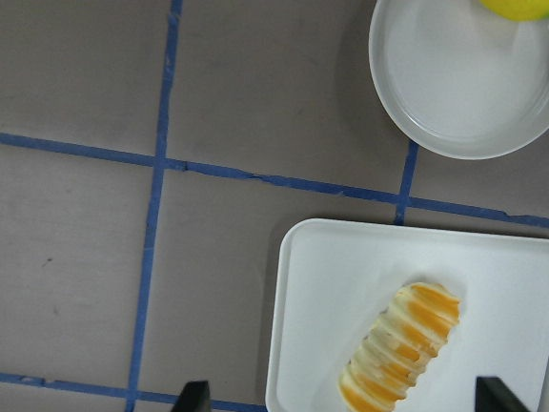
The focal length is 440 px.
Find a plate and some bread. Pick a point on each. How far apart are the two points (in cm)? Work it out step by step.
Plate: at (341, 271), depth ≈ 44.5 cm
Bread: at (407, 336), depth ≈ 41.7 cm
Offset in the image plane ≈ 8.3 cm
Depth offset = 44.5 - 41.7 = 2.8 cm
Distance = √(offset in the image plane² + depth offset²) = √(8.3² + 2.8²) = 8.8 cm
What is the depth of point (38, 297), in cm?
43.6
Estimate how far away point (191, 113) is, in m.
0.42
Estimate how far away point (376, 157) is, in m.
0.43
